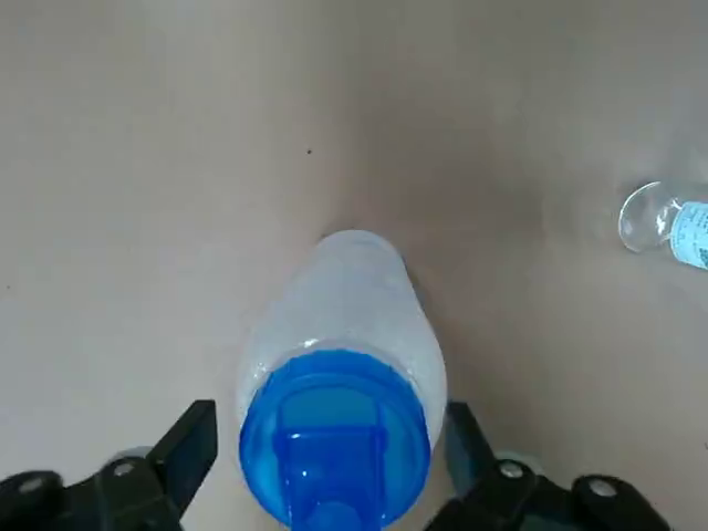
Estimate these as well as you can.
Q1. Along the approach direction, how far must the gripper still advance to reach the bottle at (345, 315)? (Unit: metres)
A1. In the pointing direction, the distance still to close between the jaws and the bottle at (345, 315) is 0.010m.

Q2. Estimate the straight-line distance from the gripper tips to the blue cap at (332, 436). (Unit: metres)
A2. Distance from the claw tips to the blue cap at (332, 436) is estimated at 0.034m.

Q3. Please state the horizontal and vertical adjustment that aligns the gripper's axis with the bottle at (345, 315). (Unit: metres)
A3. To center the bottle at (345, 315) on the tool axis, the gripper moves 0.004m to the right and 0.033m up.

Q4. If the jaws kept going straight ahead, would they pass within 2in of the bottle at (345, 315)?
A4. yes

